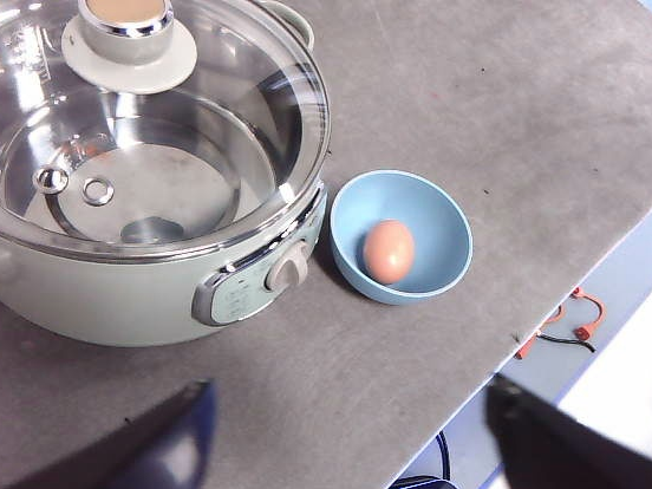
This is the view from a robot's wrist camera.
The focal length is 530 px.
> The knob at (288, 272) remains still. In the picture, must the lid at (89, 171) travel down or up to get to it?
Down
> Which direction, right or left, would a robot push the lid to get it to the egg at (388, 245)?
Right
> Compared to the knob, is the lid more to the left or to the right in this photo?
Left
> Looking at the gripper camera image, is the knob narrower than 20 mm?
No
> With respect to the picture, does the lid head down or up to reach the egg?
Down
